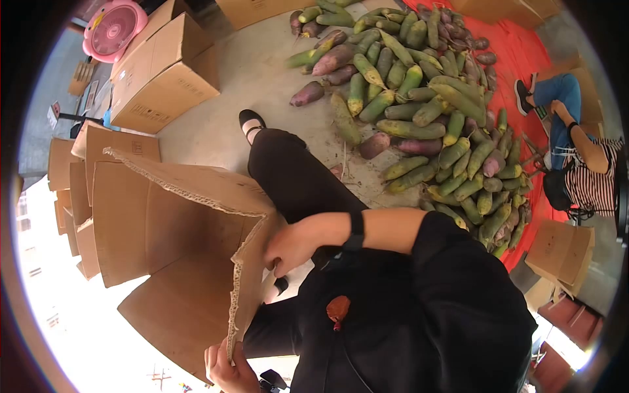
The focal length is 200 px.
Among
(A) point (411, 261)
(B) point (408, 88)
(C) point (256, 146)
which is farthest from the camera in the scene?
(B) point (408, 88)

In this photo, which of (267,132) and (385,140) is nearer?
(267,132)

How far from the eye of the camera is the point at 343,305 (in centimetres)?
23.6

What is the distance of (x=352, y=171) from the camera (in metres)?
0.735

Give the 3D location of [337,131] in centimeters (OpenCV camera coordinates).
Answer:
(5.0, -24.2, 72.2)

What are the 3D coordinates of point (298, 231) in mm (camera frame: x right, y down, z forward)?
(-36, 49, 282)

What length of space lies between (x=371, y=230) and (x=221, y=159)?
0.724 m

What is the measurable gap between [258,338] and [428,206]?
0.709 metres

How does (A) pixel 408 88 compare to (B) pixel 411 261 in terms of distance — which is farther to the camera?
(A) pixel 408 88

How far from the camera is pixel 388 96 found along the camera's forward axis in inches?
24.97

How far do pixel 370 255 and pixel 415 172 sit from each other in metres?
0.502

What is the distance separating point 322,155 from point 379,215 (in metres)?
0.501

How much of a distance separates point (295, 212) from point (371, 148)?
41.9 centimetres

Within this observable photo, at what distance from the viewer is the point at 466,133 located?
0.625 m

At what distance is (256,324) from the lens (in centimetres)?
41.0

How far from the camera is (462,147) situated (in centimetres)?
58.3

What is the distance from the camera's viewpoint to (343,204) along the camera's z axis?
41.0 cm

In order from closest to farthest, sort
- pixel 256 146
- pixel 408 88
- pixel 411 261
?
pixel 411 261
pixel 256 146
pixel 408 88

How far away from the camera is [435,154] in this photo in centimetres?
65.9

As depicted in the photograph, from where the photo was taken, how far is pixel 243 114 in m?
0.718

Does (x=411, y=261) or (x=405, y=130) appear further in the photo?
(x=405, y=130)

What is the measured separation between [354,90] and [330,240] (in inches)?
23.01

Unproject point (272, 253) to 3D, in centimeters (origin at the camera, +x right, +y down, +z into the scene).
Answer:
(-8.2, 9.1, 30.6)
